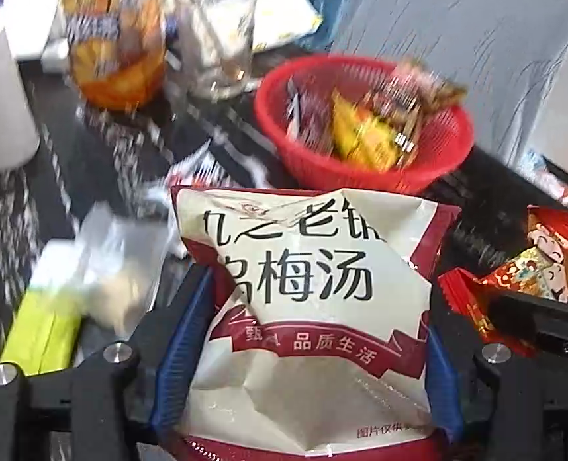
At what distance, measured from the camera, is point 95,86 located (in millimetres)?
367

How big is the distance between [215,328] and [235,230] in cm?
2.6

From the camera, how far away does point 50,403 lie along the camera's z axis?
2.79 inches

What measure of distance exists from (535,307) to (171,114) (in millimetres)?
363

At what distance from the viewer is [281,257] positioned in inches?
3.94

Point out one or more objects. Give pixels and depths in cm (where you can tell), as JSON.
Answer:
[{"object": "clear bag", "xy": [113, 272]}, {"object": "yellow-green pouch", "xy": [47, 325], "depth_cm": 22.1}, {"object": "glass", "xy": [216, 40]}, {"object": "red basket", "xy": [365, 120], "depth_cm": 29.7}]

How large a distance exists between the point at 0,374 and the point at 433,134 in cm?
35.0

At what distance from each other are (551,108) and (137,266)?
5.584 ft

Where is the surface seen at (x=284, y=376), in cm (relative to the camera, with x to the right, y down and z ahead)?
(0.0, 3.3, 8.8)

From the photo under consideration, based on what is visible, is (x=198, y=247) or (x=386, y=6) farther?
(x=386, y=6)

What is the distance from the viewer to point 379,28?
636 mm

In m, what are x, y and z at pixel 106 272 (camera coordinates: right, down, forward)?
(-0.100, 0.026, 0.216)

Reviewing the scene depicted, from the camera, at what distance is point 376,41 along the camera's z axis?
646 mm

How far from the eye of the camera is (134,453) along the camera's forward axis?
6.1cm

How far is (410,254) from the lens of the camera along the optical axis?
108 millimetres

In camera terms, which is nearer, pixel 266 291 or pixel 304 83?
pixel 266 291

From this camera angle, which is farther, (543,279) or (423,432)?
(543,279)

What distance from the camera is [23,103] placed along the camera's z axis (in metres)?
0.312
